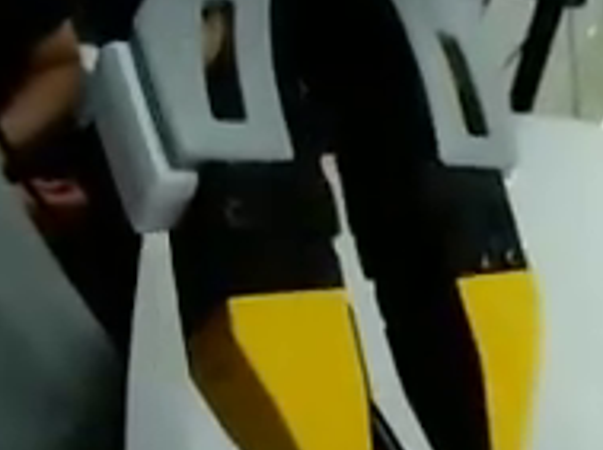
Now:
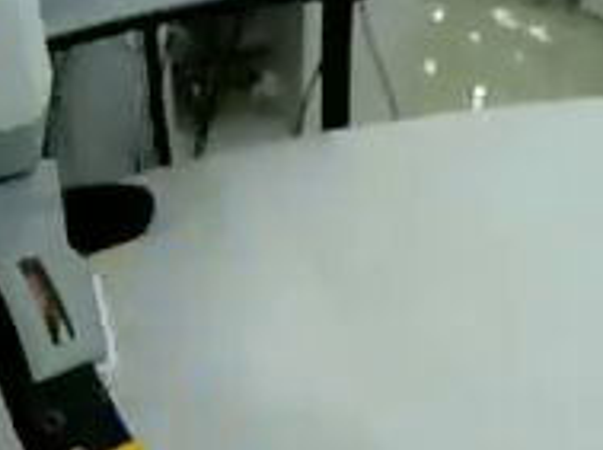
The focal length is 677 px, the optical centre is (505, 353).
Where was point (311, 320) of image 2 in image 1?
hidden
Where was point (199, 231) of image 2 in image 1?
hidden
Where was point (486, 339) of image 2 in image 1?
out of view
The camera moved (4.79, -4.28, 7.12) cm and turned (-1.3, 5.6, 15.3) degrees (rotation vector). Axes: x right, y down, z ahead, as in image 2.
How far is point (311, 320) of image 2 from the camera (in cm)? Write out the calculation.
Match in image 1: hidden, so can't triangulate
Estimated depth ≈ 39.1 cm
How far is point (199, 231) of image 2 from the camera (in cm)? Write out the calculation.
Match in image 1: hidden, so can't triangulate
Estimated depth ≈ 44.3 cm
